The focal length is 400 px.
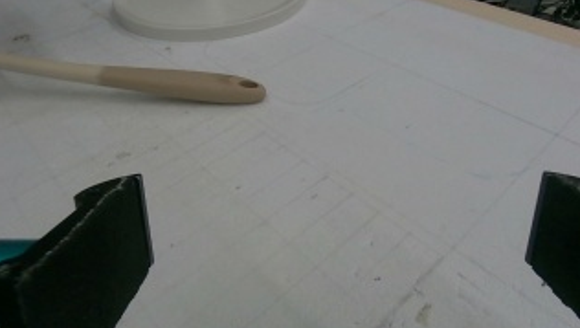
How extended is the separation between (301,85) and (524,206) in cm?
17.4

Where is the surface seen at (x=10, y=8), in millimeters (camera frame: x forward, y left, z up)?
(451, 314, 175)

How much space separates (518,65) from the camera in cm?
31.8

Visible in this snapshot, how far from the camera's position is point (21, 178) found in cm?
24.6

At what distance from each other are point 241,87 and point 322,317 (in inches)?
6.86

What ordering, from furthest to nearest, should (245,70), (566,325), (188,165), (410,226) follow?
(245,70) > (188,165) > (410,226) > (566,325)

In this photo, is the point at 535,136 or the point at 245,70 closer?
the point at 535,136

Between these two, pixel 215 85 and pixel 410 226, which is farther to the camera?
pixel 215 85

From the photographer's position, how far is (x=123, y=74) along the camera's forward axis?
11.48 inches

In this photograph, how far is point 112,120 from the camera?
28.8cm

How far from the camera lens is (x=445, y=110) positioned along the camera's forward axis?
0.278 metres

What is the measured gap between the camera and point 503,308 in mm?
172

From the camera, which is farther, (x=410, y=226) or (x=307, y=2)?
(x=307, y=2)

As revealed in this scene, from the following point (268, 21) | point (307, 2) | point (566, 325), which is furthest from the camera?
point (307, 2)

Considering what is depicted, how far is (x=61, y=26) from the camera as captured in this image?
1.343 ft

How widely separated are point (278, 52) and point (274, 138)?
0.389 ft

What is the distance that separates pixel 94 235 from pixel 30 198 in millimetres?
201

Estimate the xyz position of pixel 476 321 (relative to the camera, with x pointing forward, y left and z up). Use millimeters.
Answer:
(169, -80, -68)

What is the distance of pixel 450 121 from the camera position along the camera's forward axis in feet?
0.883

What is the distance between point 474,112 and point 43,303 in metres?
0.279

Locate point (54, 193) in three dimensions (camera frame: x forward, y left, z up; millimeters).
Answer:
(236, 139, -17)

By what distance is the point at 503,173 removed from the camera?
0.232 meters

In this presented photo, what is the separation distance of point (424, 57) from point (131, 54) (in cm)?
25.6
